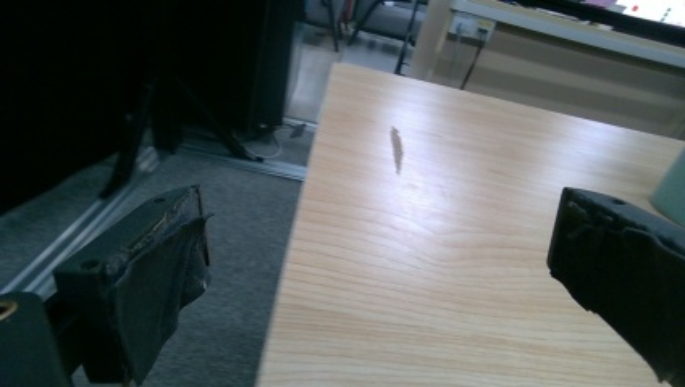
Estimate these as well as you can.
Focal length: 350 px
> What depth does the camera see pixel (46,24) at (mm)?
about 789 mm
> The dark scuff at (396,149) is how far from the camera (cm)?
about 31.5 cm
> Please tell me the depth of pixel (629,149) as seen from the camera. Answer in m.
about 0.474 m
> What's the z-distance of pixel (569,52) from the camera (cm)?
about 133.7 cm
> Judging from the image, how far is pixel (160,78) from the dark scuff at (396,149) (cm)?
about 112.8 cm
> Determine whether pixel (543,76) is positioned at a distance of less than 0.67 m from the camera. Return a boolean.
false
